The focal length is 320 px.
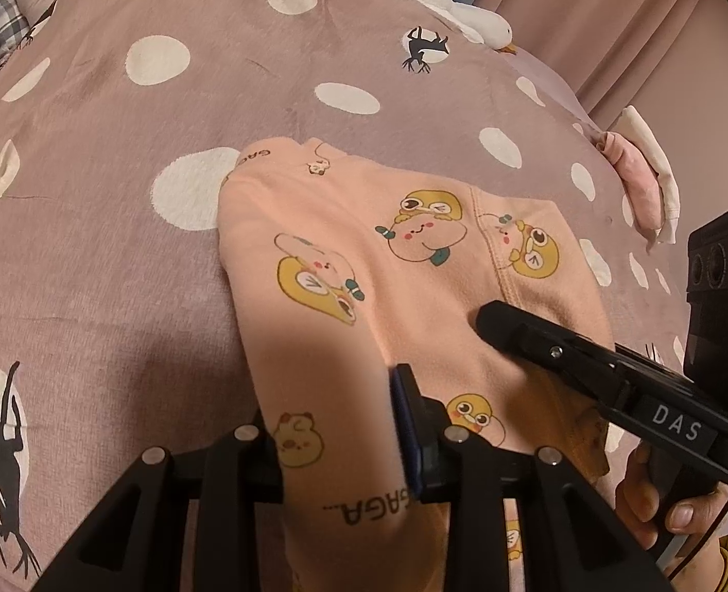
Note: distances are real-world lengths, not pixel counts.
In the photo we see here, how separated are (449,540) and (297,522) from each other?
0.038 m

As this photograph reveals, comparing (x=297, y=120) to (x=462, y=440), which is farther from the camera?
(x=297, y=120)

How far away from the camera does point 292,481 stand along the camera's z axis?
0.067 metres

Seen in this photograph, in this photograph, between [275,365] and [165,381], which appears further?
[165,381]

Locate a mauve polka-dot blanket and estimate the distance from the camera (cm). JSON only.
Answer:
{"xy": [94, 215], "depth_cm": 12.4}

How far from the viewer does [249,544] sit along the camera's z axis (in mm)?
45

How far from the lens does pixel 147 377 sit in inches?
4.09

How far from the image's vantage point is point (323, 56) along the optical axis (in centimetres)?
28.4

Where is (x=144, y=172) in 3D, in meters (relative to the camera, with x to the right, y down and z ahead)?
(-0.134, -0.077, 0.150)

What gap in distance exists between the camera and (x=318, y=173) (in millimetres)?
149

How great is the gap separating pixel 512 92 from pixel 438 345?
0.453m

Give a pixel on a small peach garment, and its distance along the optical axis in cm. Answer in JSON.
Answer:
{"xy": [404, 277], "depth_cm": 14.0}

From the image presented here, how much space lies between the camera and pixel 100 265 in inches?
4.54

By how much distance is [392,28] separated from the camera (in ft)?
1.034

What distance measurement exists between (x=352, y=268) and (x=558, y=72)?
149.4 centimetres

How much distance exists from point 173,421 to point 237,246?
7.3 centimetres

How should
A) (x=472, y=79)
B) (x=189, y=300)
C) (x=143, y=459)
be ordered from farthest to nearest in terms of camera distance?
(x=472, y=79) > (x=189, y=300) > (x=143, y=459)

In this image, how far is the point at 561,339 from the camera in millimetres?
105

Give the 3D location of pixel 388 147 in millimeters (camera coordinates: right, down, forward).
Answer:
(22, -127, 251)
